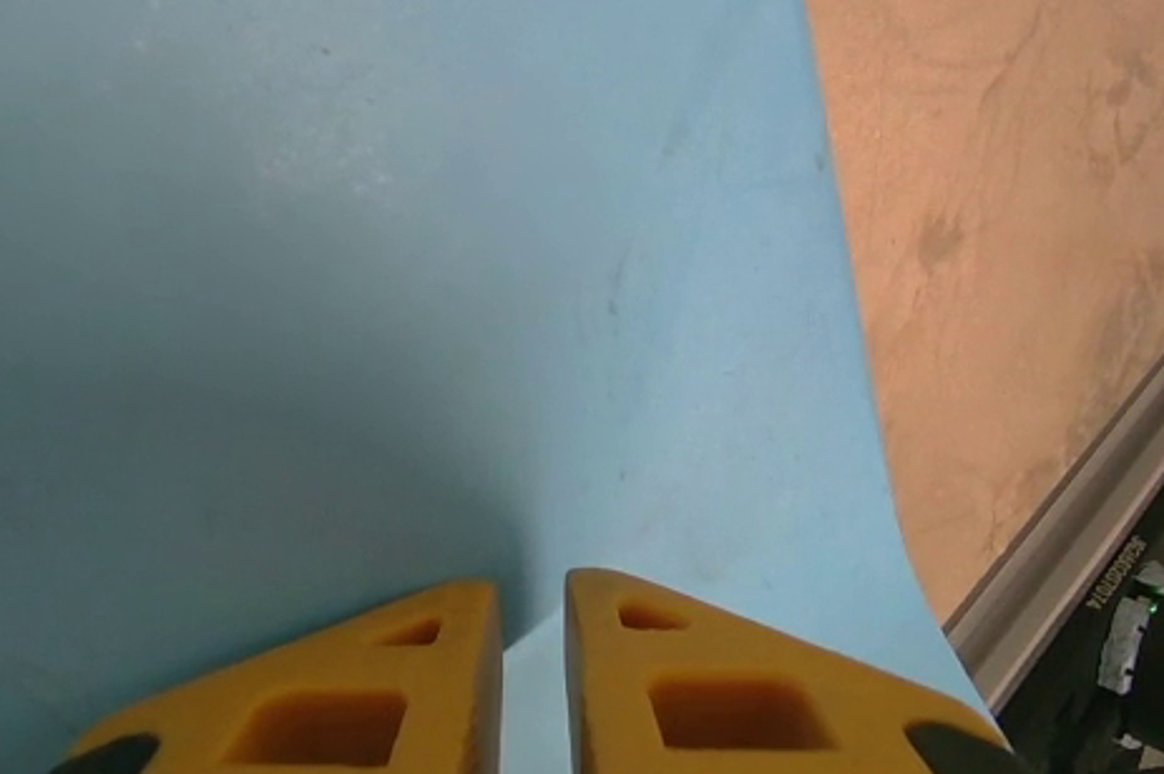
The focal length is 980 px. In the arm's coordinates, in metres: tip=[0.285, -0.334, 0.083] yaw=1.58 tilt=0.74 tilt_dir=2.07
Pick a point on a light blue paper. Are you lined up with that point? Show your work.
Light blue paper: pixel (280, 207)
Going straight down, the gripper lands at: (521, 615)
Error right in the image ≈ -0.026 m
Error up in the image ≈ 0.040 m
Image right, in the arm's axes = (cos(yaw), sin(yaw)) = (cos(1.58), sin(1.58)) = (-0.009, 1.000)
Image up, in the arm's axes = (-sin(yaw), cos(yaw)) = (-1.000, -0.009)
Move = error right · image right + error up · image up = -0.026 · (-0.009, 1.000) + 0.040 · (-1.000, -0.009) = (-0.040, -0.026) m
New position = tip + move = (0.285, -0.334) + (-0.040, -0.026) = (0.245, -0.360) m
Length of the move = √((-0.040)² + (-0.026)²) = 0.048 m
Lined up (within 0.02 m)? 0.048 ≥ 0.02, so no
